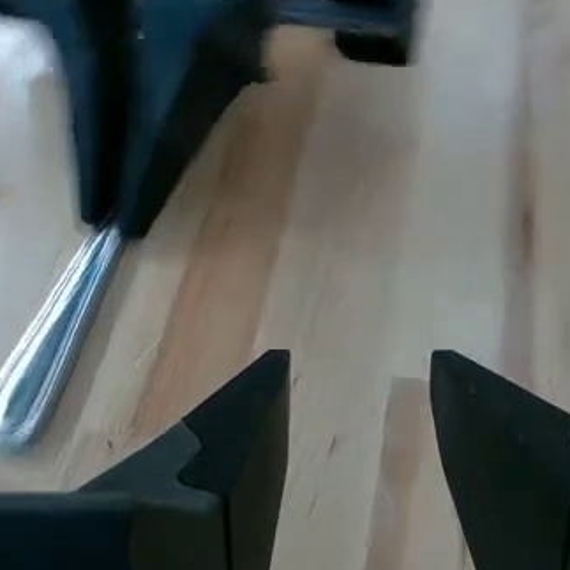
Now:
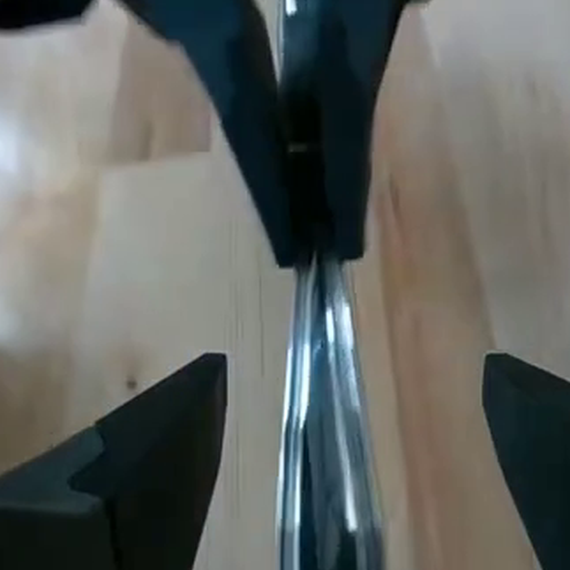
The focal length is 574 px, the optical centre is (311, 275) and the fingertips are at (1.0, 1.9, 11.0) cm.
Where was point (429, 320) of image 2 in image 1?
[237, 226]
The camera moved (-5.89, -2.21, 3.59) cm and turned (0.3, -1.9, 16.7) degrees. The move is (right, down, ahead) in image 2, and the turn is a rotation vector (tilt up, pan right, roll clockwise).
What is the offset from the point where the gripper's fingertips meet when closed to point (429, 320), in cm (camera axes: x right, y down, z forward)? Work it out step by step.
Match in image 1: (237, 226)
Lens distortion: small
With the camera's turn undone = (237, 226) rotated by (-0.3, 1.9, -16.7) degrees = (246, 250)
Shift in x = 246 - 429 = -183 px
Pixels from centre = 246 - 311 = -65 px
Depth = (focal length * move right - pixels from centre * move ahead) / shift = (574 * (-5.89) - (-65) * 3.59) / (-183) = (-3380.86 - (-233.35)) / (-183) = -3147.51 / (-183) = 17.2 cm
Right of the camera = (x - centre x) * depth / focal length = (429 - 311) * 17.2 / 574 = 3.5 cm
Down from the camera = (y - centre y) * depth / focal length = (320 - 275) * 17.2 / 574 = 1.3 cm
Offset = (right, down, depth) - fingertips = (3.5, 1.3, 17.2) - (1.0, 1.9, 11.0) = (2.5, -0.6, 6.2) cm
Would the fingertips close on that exact spot? no
